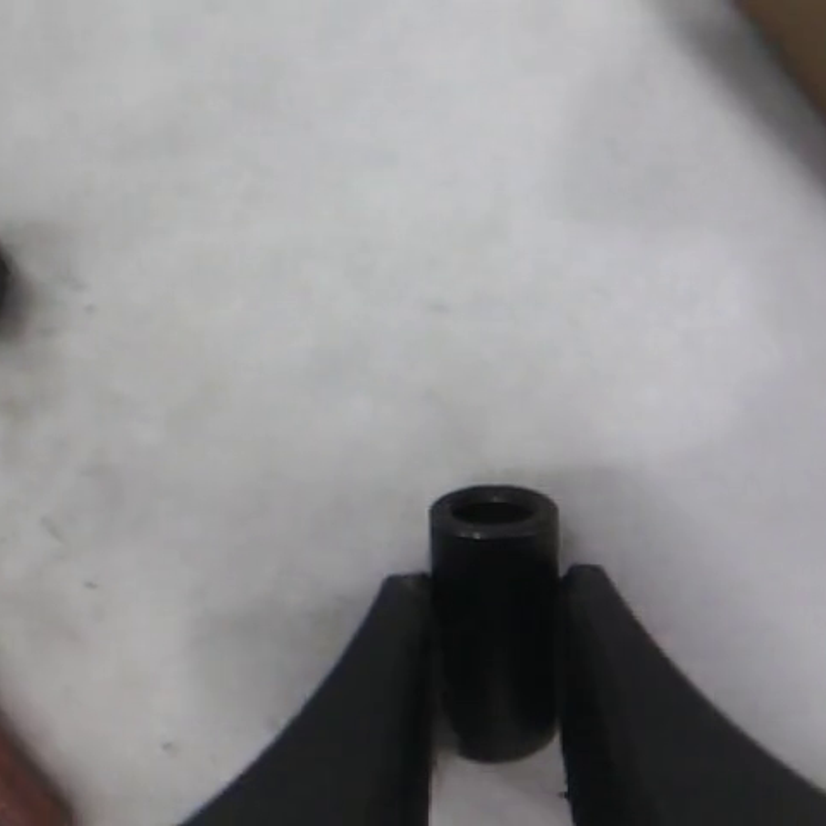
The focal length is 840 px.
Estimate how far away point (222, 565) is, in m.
0.126
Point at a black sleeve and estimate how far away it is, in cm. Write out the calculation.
Pixel: (496, 646)
Opposite edges: (493, 486), (493, 763)
Size in pixels = 763 - 486 = 277 px
Actual size ≈ 3.6 cm
Depth = focal length * actual size / size in pixels = 840 * 3.6 / 277 = 10.9 cm
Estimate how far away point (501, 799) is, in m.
0.135
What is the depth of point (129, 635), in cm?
12.7
